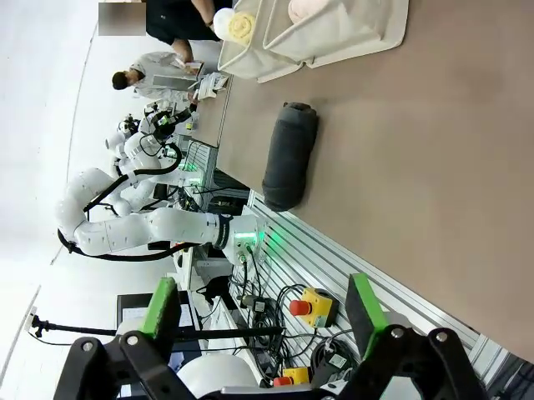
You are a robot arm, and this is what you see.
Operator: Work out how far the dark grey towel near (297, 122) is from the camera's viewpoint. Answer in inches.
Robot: The camera is 21.0 in from the dark grey towel near (297, 122).
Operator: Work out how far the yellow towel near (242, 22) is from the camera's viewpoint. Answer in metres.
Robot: About 0.585 m from the camera.
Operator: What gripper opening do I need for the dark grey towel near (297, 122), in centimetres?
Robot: 7.6 cm wide.
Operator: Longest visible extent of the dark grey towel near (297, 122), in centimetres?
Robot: That's around 21.0 cm.
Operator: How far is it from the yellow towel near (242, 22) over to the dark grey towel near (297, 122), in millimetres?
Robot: Looks like 282 mm.
